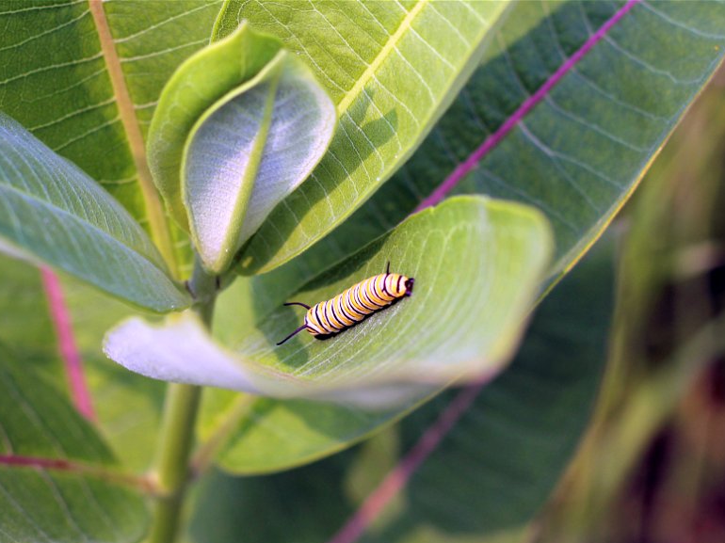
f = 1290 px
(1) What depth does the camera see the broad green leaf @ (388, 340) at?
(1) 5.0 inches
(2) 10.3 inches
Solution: 2
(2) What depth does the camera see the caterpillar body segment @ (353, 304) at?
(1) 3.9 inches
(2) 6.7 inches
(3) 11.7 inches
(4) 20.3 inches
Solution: 3
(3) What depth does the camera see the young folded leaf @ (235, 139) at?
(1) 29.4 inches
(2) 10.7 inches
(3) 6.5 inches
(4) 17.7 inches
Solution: 2
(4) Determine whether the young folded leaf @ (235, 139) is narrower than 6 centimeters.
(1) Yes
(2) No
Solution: 1
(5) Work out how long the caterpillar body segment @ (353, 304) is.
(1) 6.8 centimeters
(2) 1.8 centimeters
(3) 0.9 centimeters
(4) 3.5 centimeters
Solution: 4
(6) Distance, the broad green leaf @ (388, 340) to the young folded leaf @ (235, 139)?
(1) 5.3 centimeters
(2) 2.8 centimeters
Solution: 1
